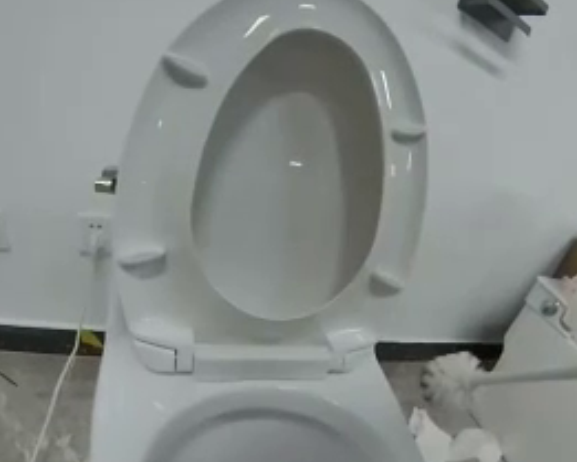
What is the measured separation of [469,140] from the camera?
78.0cm

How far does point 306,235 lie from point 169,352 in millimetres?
216

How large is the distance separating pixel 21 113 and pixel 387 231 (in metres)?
0.674

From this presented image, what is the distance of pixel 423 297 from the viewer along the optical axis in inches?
38.34

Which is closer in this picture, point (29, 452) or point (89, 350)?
point (29, 452)

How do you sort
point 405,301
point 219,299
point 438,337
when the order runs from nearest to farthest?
point 219,299, point 405,301, point 438,337

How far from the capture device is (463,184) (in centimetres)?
82.9

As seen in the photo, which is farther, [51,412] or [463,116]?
[463,116]

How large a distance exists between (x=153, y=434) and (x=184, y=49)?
1.220ft

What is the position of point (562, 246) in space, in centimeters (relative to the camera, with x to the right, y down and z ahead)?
(99.9, 1.1, 101.7)

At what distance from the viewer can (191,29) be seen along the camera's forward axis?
0.305 m

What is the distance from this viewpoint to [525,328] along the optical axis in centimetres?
78.1

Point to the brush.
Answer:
(555,374)

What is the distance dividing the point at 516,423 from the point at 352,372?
723 mm

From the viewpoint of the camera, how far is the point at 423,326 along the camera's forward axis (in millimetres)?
1032

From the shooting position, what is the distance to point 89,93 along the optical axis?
1.850 feet

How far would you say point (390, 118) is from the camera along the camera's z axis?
1.228ft

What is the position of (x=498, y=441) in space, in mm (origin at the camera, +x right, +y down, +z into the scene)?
(642, 608, 762)
